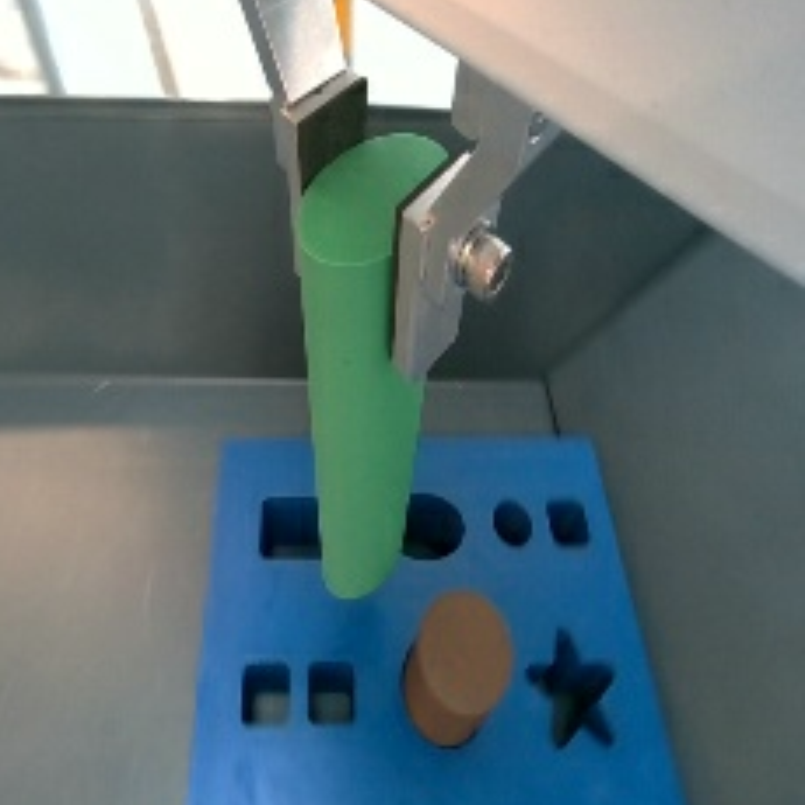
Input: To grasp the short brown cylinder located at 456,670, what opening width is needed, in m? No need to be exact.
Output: 0.04 meters
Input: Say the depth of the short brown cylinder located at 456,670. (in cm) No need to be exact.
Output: I'd say 23 centimeters.
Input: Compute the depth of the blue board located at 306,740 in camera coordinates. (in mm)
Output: Looks like 259 millimeters.
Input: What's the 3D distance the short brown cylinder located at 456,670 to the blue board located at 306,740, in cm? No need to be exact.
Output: My estimate is 8 centimeters.
